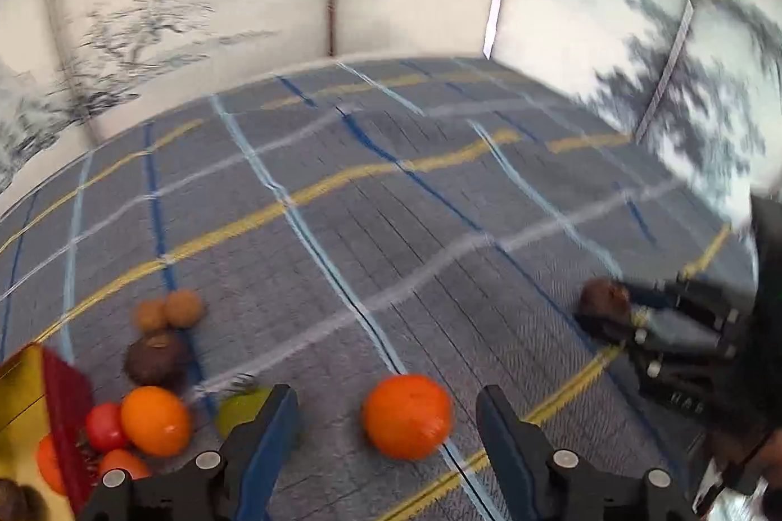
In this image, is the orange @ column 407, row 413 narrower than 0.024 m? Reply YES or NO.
NO
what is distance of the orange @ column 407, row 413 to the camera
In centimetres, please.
14.7 cm
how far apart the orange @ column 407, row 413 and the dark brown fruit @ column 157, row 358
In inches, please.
5.3 in
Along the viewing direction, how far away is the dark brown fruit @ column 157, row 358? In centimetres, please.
15.6 cm
